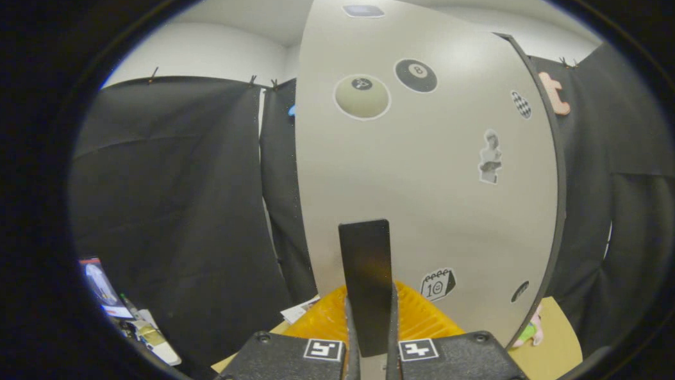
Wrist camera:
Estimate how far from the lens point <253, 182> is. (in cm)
115.7 cm
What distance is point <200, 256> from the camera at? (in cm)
89.7 cm
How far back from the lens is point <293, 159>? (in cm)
114.8 cm
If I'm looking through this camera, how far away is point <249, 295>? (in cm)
101.8 cm
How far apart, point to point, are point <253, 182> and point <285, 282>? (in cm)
72.6 cm
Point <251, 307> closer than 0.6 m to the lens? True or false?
False
